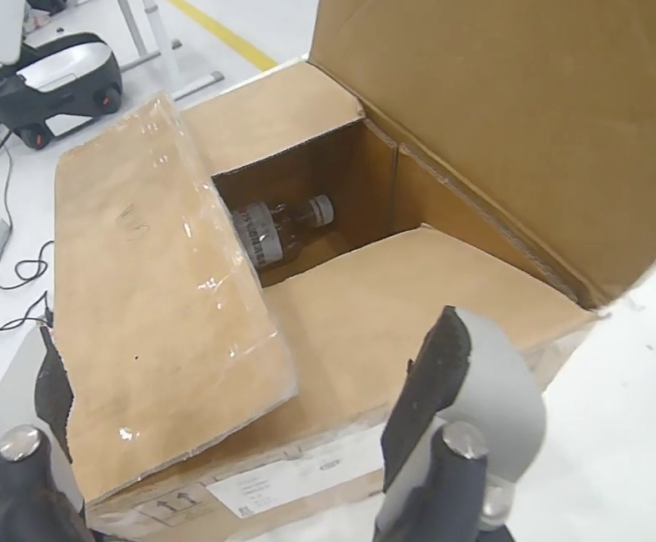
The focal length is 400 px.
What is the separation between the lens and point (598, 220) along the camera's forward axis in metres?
0.184

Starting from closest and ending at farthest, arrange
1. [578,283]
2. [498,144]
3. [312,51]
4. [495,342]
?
[495,342] → [578,283] → [498,144] → [312,51]

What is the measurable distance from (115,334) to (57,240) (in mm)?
116

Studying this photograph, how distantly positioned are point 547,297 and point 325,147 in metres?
0.236

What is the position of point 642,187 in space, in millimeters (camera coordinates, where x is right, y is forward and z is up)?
(116, 170, 31)

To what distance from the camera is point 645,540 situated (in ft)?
0.842

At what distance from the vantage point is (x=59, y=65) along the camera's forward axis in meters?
1.844

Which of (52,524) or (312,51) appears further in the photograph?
(312,51)

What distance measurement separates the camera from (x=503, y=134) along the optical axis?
22.4cm

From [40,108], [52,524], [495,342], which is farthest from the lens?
[40,108]

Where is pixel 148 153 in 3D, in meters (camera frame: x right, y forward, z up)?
(-0.132, 0.283, 0.087)

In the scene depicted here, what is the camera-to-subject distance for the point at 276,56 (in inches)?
87.61

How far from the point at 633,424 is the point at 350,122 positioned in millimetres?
290

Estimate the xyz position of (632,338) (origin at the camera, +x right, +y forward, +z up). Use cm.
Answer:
(23.6, 34.5, -5.3)

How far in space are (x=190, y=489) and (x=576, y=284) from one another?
0.621 ft

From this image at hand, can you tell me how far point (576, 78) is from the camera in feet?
0.636

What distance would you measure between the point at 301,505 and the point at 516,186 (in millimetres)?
216

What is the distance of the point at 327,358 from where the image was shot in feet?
0.633

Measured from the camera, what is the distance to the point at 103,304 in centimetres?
19.7

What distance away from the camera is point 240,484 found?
0.561 ft

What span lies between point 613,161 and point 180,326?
0.191 m

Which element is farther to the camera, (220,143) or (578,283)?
(220,143)

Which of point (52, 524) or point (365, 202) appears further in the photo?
point (365, 202)
